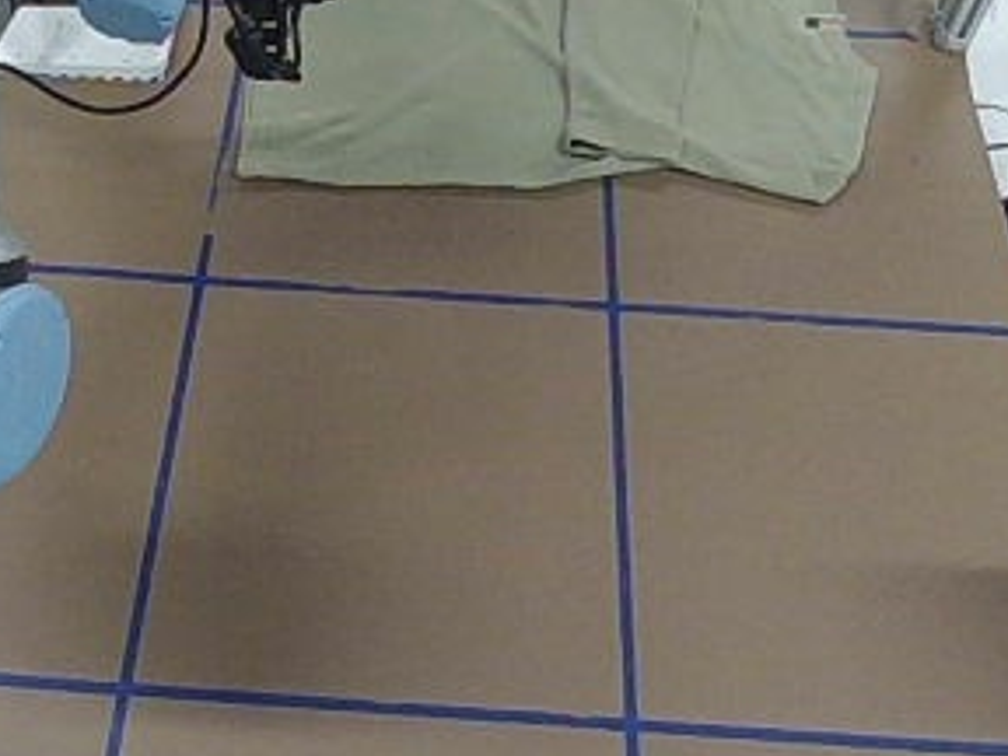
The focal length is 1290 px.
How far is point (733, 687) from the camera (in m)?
1.024
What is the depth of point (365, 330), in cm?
122.0
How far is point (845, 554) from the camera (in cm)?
108.9
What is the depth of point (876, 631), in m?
1.053
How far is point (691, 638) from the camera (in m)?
1.045
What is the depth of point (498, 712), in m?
1.010
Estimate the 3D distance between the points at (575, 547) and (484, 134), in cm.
47.9
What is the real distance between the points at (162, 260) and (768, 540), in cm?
61.9
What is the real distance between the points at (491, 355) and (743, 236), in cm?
29.8
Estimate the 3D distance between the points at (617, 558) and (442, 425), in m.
0.192
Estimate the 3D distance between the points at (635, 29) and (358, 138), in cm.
35.4
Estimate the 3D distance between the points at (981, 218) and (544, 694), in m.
0.681
